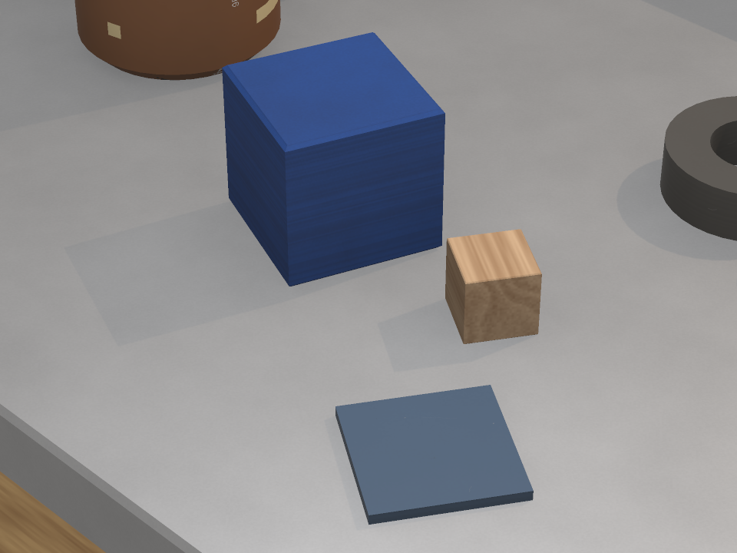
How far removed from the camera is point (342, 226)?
66.4 cm

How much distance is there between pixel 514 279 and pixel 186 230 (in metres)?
0.125

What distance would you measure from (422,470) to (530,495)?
32 mm

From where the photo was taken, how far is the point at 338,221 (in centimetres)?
66.2

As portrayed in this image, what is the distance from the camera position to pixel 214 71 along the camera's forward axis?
2.525 feet

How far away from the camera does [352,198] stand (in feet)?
2.162

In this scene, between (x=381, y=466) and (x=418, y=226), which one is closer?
(x=381, y=466)

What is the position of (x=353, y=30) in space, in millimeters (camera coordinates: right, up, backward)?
(-6, 97, -804)

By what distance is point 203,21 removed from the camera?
75.4cm

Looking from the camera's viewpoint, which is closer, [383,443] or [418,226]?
[383,443]

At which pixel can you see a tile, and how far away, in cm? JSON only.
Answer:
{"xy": [432, 454], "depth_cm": 60.0}

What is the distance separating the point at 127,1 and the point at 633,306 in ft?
0.734

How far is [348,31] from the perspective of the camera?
2.635 feet

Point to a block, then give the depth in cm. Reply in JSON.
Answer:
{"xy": [334, 157], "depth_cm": 64.6}

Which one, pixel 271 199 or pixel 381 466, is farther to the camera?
pixel 271 199

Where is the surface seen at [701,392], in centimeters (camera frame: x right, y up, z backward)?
(10.2, -3.5, -62.8)

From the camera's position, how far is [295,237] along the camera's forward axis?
0.658 metres

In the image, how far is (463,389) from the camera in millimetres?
624

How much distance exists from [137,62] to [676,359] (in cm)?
24.5
